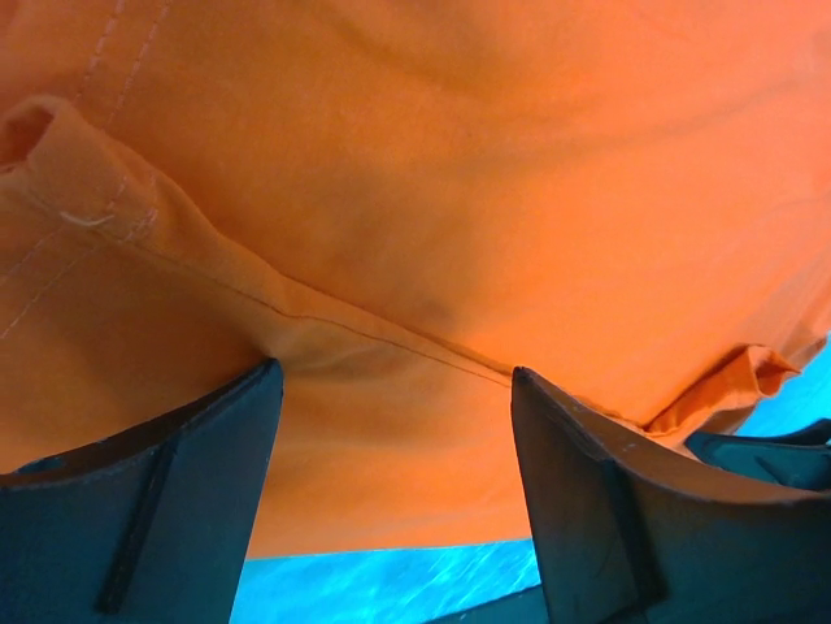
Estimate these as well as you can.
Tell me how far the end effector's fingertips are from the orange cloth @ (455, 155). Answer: 7 centimetres
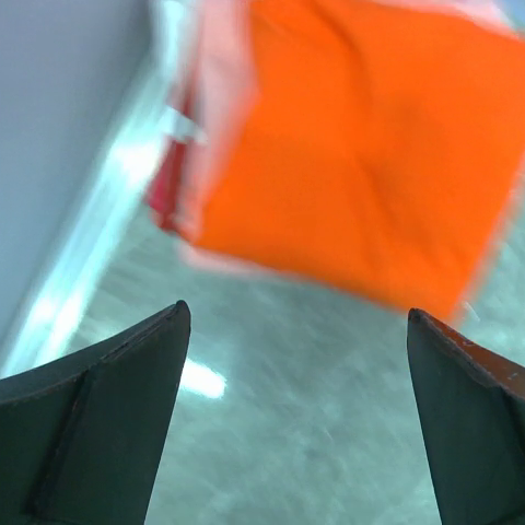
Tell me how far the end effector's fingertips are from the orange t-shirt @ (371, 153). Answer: 18 centimetres
